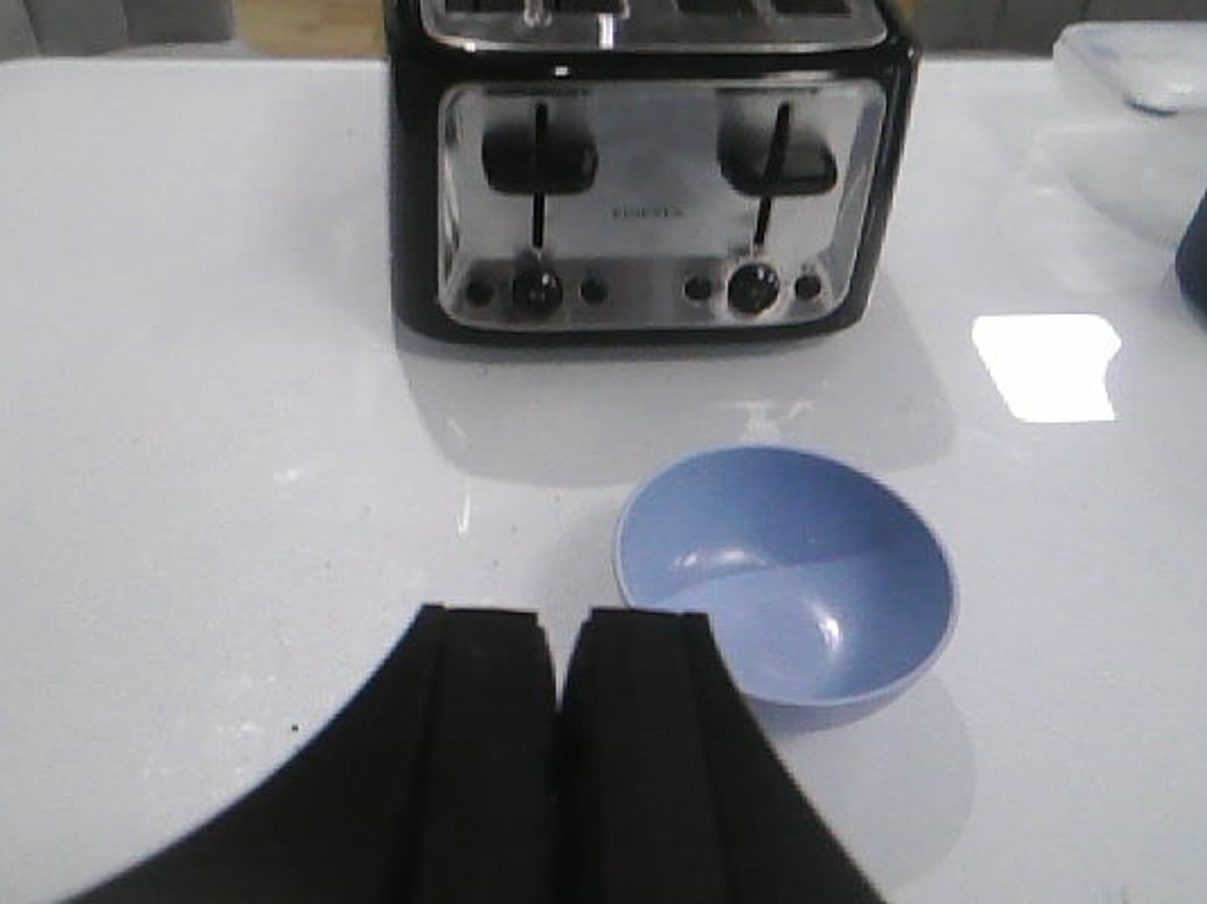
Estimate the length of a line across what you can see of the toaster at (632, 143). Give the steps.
Physical size ~ 24.7 cm
Edge pixels: (392, 143), (900, 143)
Size in pixels = 900 - 392 = 508 px
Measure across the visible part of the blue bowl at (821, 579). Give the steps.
Physical size ~ 13.1 cm
Edge pixels: (662, 473), (921, 670)
Size in pixels = sqrt((921 - 662)**2 + (670 - 473)**2) = 325 px
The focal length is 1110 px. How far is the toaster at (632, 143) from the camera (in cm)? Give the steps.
Distance = focal length * physical size / size in pixels = 1110 * 24.7 / 508 = 54.0 cm
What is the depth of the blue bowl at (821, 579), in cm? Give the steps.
Distance = focal length * physical size / size in pixels = 1110 * 13.1 / 325 = 44.7 cm
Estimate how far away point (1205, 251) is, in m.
0.660
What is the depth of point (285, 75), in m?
0.844
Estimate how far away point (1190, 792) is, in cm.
43.3
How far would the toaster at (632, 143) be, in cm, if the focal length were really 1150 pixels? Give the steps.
Distance = focal length * physical size / size in pixels = 1150 * 24.7 / 508 = 55.9 cm
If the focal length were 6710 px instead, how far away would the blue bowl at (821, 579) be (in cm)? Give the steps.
Distance = focal length * physical size / size in pixels = 6710 * 13.1 / 325 = 270.5 cm
